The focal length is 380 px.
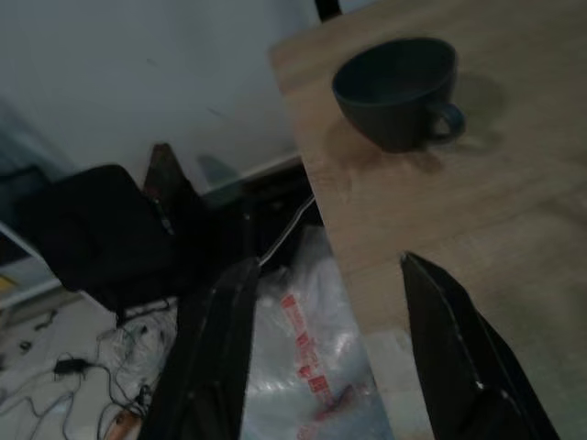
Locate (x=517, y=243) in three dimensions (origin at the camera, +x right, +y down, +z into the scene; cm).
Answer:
(13.2, 1.6, 22.5)

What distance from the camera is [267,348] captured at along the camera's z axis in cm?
74.5

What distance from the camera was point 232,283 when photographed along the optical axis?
88 mm

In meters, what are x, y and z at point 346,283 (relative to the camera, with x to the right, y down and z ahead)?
(0.032, 0.045, 0.249)

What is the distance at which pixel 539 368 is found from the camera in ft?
0.579

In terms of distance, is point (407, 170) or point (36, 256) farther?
point (36, 256)

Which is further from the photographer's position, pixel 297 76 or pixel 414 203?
pixel 297 76

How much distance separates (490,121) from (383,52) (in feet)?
0.349

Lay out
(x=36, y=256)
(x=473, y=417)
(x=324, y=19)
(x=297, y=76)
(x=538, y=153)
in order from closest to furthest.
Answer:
(x=473, y=417)
(x=538, y=153)
(x=297, y=76)
(x=324, y=19)
(x=36, y=256)

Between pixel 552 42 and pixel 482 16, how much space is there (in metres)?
0.104

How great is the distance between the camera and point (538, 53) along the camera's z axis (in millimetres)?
344

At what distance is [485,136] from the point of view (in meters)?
0.297

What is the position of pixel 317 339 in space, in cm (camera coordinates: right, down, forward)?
(3.8, 23.8, 72.3)

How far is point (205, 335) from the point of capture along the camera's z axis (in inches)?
2.87

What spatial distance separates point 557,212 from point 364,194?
128 mm

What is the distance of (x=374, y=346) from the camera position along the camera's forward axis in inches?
8.22

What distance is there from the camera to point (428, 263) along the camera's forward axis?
0.097 m

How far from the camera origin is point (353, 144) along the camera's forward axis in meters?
0.351

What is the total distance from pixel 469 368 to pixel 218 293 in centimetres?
5.2

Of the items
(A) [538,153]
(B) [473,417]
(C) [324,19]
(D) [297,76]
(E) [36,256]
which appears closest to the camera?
(B) [473,417]

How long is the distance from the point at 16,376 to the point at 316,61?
4.622 ft

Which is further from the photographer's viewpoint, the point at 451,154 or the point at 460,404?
the point at 451,154

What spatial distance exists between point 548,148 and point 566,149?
0.010 m
